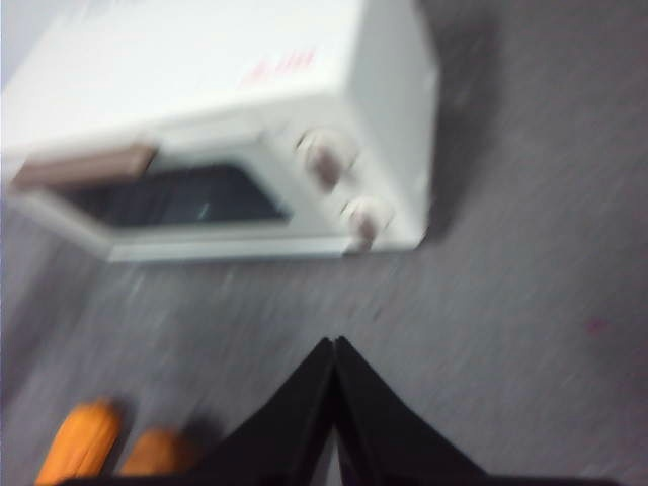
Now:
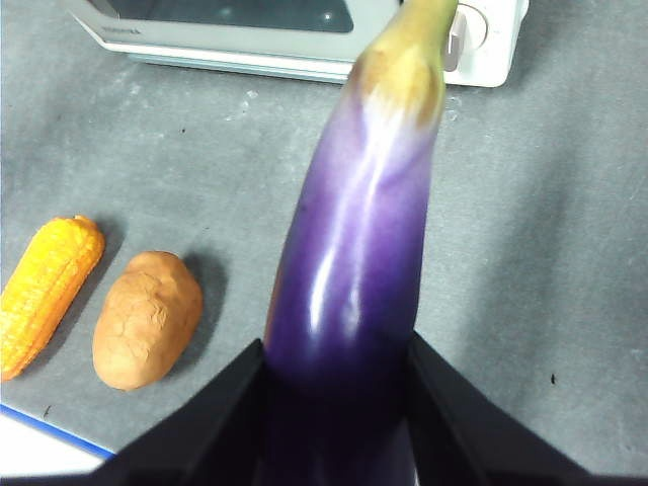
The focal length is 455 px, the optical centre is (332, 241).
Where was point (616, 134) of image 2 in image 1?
[529, 266]
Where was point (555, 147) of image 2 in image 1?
[481, 284]
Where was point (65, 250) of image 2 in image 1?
[83, 440]
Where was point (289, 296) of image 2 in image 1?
moved
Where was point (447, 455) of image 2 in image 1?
on the gripper
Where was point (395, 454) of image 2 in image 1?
moved
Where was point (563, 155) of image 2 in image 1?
[489, 290]
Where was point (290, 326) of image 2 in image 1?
moved
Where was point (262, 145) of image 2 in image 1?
[244, 315]
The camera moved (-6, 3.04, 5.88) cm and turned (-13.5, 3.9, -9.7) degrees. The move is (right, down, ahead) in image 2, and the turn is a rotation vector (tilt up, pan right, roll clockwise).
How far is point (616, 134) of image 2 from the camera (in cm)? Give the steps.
In image 1: (529, 266)
Lens distortion: small
Corrected for the turn = (529, 266) rotated by (13.5, -3.9, 9.7) degrees = (497, 189)
Disparity in x = 497 - 616 = -119 px
Pixels from centre = 497 - 332 = 165 px
Depth = (focal length × move right - pixels from centre × move ahead) / disparity = (455 × (-6) - 165 × 5.88) / (-119) = (-2730 - 970.2) / (-119) = -3700.2 / (-119) = 31.1 cm
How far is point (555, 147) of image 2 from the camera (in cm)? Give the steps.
In image 1: (481, 284)
Lens distortion: small
Corrected for the turn = (481, 284) rotated by (13.5, -3.9, 9.7) degrees = (447, 198)
Disparity in x = 447 - 555 = -108 px
Pixels from centre = 447 - 332 = 115 px
Depth = (focal length × move right - pixels from centre × move ahead) / disparity = (455 × (-6) - 115 × 5.88) / (-108) = (-2730 - 676.2) / (-108) = -3406.2 / (-108) = 31.5 cm
